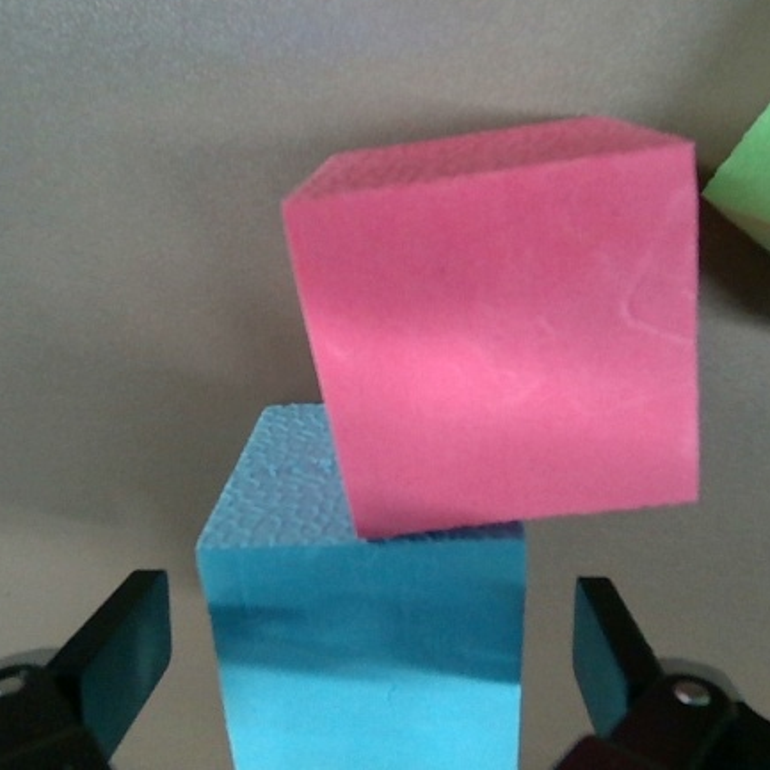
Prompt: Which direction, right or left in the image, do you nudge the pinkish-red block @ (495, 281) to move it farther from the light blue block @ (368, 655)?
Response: Right.

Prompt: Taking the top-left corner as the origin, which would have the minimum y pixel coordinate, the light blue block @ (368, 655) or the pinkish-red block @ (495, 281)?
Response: The pinkish-red block.

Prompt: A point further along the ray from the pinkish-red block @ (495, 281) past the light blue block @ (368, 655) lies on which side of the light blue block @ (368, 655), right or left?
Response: Left.

